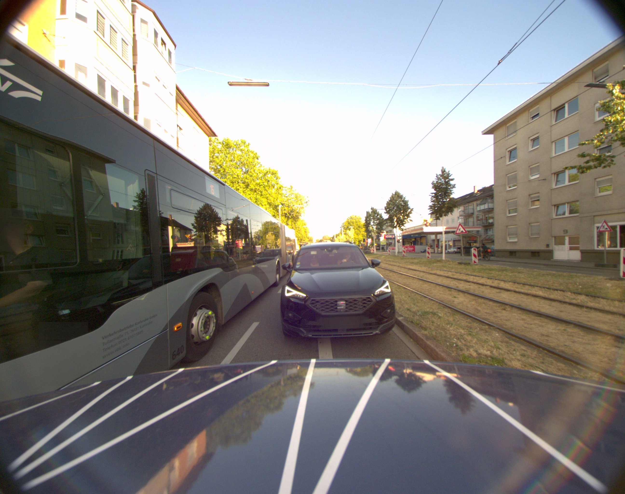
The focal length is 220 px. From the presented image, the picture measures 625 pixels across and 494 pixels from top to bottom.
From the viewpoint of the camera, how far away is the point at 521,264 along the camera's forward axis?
58.2 ft

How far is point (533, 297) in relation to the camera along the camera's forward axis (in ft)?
21.3

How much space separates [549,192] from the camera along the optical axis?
62.5 ft

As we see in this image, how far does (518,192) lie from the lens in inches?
861

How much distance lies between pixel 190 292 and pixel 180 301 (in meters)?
0.23

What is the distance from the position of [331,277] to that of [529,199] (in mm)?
26735

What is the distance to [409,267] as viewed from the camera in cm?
1615

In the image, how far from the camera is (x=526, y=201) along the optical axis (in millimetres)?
21036

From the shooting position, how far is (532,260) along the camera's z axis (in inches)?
803

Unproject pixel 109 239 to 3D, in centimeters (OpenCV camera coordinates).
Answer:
(-173, -8, 186)

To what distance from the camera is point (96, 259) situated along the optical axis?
1.84 m

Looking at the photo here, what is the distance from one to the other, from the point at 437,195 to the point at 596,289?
1138 centimetres

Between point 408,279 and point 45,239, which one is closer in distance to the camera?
point 45,239

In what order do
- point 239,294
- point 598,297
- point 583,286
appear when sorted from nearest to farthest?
point 239,294 < point 598,297 < point 583,286

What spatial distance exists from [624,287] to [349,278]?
10059mm

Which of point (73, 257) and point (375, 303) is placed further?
point (375, 303)

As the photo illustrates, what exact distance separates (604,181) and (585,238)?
13.5 ft

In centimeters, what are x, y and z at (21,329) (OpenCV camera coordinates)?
(-202, 55, 152)

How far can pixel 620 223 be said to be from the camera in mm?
14710

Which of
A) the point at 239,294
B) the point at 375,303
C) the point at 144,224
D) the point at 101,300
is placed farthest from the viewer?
the point at 239,294

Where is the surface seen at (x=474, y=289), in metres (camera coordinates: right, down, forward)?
(5.72, 1.43, 7.80)

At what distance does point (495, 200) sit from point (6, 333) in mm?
32787
